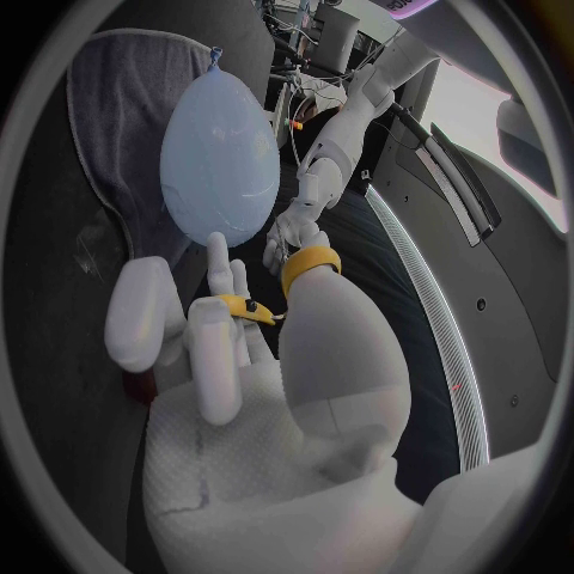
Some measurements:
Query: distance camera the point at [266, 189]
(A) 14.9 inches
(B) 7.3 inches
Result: B
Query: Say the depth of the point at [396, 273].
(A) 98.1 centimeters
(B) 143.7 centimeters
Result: B
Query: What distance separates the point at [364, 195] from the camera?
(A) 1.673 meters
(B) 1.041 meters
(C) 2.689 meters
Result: C
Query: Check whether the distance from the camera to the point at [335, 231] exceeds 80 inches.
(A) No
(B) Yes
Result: A
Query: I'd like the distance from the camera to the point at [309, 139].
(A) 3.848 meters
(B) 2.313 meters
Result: B
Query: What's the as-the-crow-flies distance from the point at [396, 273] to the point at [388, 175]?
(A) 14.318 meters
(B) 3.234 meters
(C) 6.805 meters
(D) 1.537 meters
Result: D
